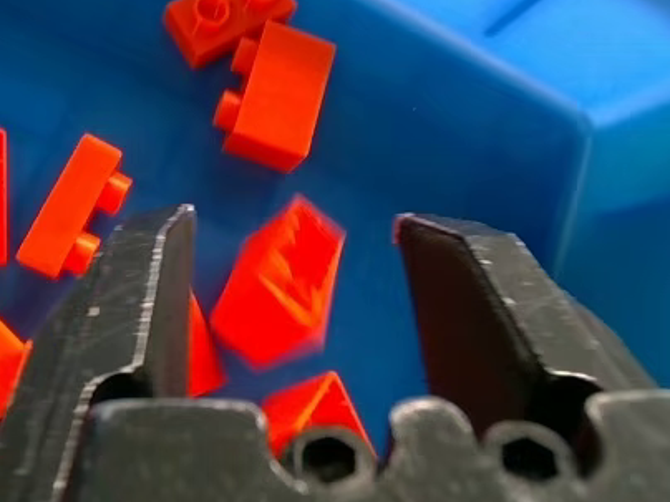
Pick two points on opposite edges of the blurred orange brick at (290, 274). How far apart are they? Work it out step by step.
Actual size ≈ 4.0 cm
Endpoints: (250, 363), (320, 212)
Apparent size = √((320 - 250)² + (363 - 212)²) = 166 px
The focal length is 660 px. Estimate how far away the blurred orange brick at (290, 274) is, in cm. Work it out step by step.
Distance = focal length × actual size / apparent size = 660 × 4.0 / 166 = 15.9 cm
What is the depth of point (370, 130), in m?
0.191
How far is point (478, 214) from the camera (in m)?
0.197
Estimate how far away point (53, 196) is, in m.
0.152
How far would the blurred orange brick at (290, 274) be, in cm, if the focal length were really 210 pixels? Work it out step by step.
Distance = focal length × actual size / apparent size = 210 × 4.0 / 166 = 5.1 cm
